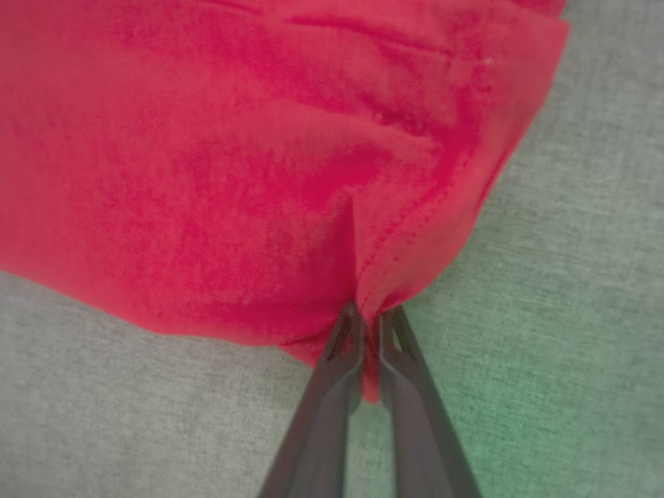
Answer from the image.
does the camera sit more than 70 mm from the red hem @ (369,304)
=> yes
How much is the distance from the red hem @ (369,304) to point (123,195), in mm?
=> About 74 mm.
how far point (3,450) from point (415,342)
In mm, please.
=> They're about 163 mm apart.
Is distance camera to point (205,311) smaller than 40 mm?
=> no
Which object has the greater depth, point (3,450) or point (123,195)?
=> Point (3,450) is the more distant one.
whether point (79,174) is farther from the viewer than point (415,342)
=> yes
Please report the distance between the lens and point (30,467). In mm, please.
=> Point (30,467) sits about 131 mm away.
